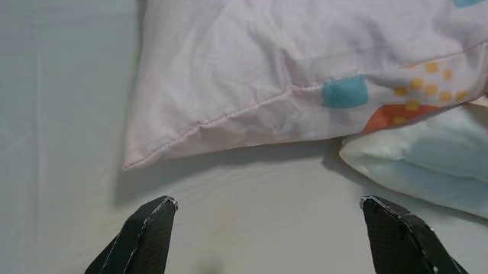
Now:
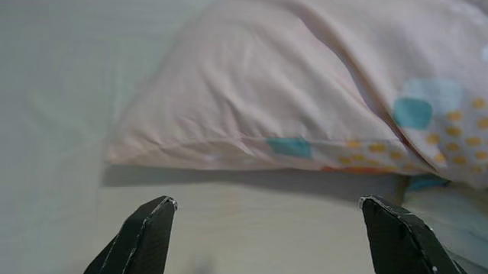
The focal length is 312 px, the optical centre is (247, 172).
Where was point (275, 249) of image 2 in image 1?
[218, 220]
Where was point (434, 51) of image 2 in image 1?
out of view
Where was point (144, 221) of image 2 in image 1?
on the gripper
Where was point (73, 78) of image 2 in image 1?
out of view
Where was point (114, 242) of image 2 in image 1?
on the gripper
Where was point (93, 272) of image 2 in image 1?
on the gripper
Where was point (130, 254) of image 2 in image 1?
on the gripper
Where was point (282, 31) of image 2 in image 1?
out of view
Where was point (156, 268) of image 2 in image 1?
on the gripper
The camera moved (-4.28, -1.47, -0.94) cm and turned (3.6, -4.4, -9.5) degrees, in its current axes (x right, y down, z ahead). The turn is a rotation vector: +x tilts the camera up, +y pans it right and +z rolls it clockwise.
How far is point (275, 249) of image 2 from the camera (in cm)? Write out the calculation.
Match in image 1: (218, 220)
Lens distortion: small
With the camera's turn undone = (218, 220) rotated by (-3.6, 4.4, 9.5) degrees = (233, 236)
Disparity in x = 233 - 275 = -42 px
Pixels from centre = 233 - 247 = -14 px
Depth = (focal length × move right - pixels from centre × move ahead) / disparity = (312 × (-4.28) - (-14) × (-0.94)) / (-42) = (-1335.36 - 13.16) / (-42) = -1348.52 / (-42) = 32.1 cm
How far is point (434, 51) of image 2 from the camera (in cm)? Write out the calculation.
Match in image 1: out of view, so can't triangulate
Estimated depth ≈ 24.2 cm
